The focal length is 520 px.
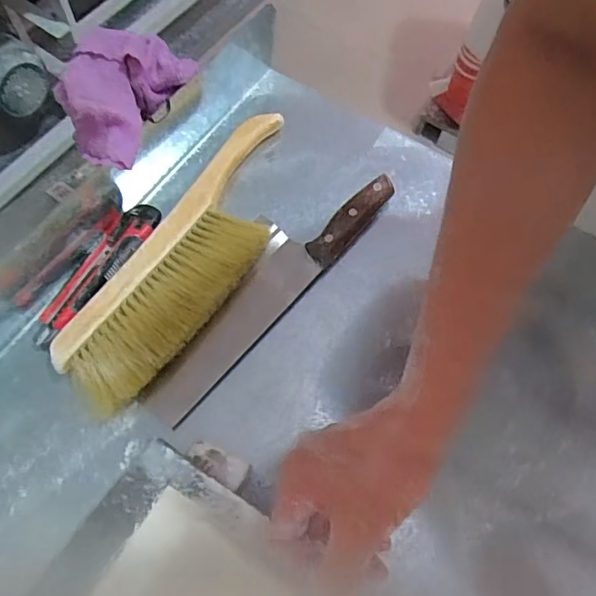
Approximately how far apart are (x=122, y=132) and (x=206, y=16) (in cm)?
171.5

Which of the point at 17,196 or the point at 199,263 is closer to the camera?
the point at 199,263

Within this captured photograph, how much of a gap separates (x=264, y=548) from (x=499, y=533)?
0.199 meters

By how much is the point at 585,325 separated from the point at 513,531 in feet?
0.673

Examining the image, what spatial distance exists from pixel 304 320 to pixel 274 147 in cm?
21.1

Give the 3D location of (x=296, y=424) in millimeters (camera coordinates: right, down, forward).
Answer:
(-2, 111, 458)

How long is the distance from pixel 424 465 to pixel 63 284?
0.367 m

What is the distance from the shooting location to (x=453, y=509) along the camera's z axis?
0.427m

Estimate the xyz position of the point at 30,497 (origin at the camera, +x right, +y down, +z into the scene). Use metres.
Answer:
(-0.216, 0.161, 0.419)

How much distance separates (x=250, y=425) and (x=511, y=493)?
0.228 meters

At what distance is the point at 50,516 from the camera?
41.1cm

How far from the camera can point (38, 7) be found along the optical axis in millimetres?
1255

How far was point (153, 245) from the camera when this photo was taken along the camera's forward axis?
48.9 cm

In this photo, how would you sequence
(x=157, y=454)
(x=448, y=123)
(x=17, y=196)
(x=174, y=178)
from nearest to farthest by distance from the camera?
(x=157, y=454) → (x=174, y=178) → (x=17, y=196) → (x=448, y=123)

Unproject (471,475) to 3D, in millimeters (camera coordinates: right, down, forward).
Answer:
(147, 150, 440)

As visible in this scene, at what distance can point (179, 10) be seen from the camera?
1.803m

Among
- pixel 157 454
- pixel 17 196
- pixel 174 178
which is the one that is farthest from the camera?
pixel 17 196

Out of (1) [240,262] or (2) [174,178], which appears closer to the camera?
(1) [240,262]

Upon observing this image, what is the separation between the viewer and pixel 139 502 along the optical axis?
1.233ft

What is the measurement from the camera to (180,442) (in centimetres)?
44.1

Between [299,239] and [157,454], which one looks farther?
[299,239]

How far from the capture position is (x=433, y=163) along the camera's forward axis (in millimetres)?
586

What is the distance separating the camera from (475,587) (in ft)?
1.340
